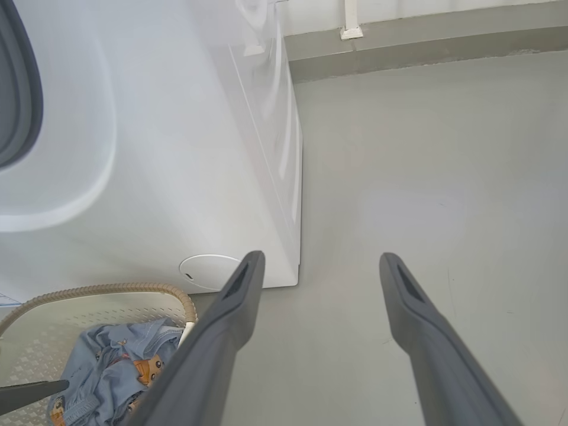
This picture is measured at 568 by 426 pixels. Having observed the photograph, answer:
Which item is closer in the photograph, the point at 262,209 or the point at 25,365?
the point at 262,209

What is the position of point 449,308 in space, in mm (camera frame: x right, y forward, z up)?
(235, 393, -136)

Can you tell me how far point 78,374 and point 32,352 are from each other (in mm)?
78

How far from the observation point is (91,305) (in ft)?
1.335

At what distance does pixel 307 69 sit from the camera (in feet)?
2.902

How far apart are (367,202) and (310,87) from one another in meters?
0.505

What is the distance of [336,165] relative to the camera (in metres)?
0.638

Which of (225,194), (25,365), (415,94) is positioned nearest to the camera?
(225,194)

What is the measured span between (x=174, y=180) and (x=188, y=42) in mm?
131

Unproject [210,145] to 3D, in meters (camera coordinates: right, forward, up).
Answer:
(-0.062, 0.254, 0.056)

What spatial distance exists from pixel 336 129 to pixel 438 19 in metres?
0.566

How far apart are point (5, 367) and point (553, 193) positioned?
0.858m

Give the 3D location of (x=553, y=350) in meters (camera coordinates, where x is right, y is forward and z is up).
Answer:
(0.339, 0.328, -0.174)

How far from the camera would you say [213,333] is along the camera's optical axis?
7.3 cm

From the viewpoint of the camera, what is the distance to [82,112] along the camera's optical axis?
25.7cm

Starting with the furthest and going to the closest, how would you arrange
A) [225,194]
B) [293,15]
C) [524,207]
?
[293,15]
[524,207]
[225,194]

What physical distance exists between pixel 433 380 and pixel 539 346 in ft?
1.391

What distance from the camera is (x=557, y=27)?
0.724 meters

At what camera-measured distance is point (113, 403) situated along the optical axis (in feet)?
1.124

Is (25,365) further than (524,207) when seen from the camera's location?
No

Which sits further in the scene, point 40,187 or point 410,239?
point 410,239

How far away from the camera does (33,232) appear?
1.209 ft

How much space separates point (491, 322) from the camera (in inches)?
14.48
